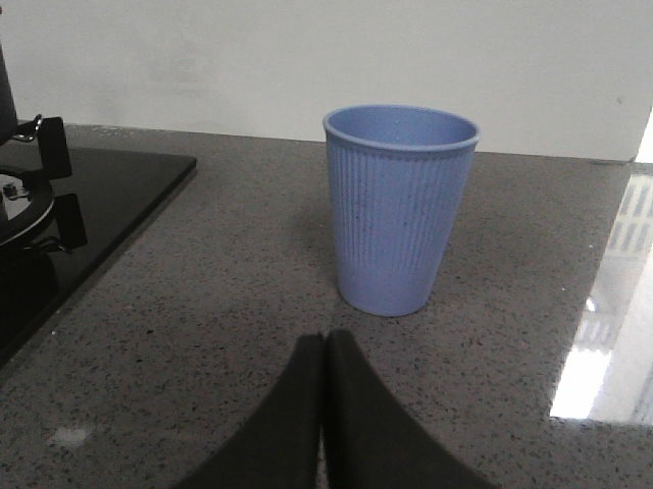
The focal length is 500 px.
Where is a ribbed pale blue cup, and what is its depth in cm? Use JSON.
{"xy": [400, 158], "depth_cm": 22.9}
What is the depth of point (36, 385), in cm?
23.3
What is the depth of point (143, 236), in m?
0.363
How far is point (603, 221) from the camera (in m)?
0.427
